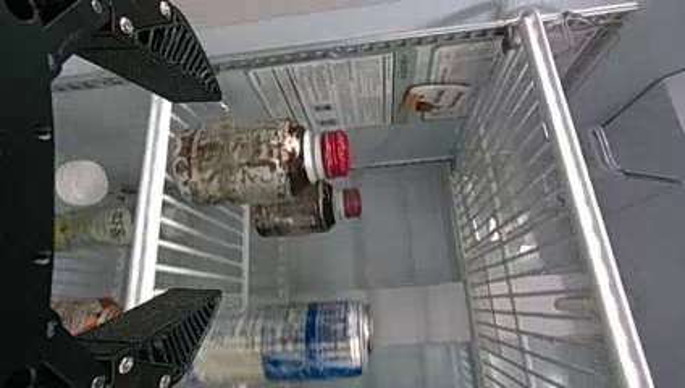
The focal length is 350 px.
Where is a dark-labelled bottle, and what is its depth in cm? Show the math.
Location: (306, 215)
Endpoints: (258, 230), (359, 192)
Span in pixels = √((359 − 258)² + (230 − 192)²) = 108 px
Actual span ≈ 12.8 cm
Depth = focal length × actual span ÷ span in pixels = 350 × 12.8 ÷ 108 = 41.5 cm
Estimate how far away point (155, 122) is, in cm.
25.4
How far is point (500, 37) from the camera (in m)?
0.306
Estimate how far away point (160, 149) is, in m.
0.249
